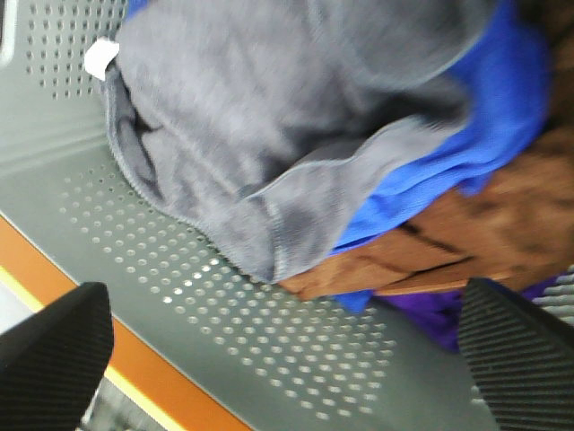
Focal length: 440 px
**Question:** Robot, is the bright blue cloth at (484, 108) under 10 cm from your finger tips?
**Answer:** No.

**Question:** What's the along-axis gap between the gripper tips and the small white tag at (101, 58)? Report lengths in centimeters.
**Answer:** 21.6

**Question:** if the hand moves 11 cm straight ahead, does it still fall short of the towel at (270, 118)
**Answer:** Yes.

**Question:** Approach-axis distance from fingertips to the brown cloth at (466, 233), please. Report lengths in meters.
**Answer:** 0.121

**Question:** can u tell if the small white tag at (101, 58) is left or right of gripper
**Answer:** left

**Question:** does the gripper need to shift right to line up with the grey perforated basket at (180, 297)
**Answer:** No.

